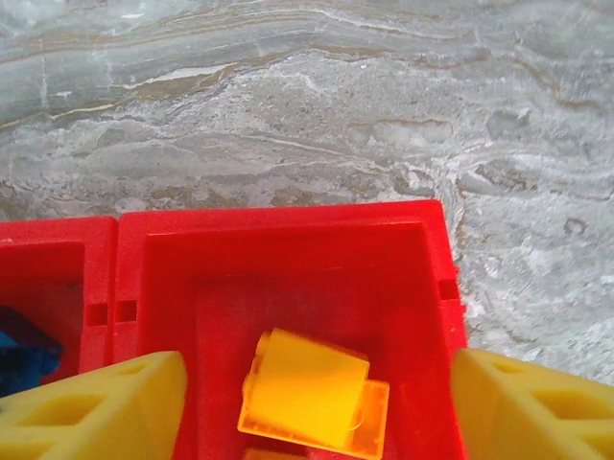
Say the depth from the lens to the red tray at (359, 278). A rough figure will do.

Around 8 in.

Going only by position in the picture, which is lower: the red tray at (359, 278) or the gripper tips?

The gripper tips are lower in the picture.

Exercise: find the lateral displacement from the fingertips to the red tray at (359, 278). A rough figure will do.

Something like 1 in right.

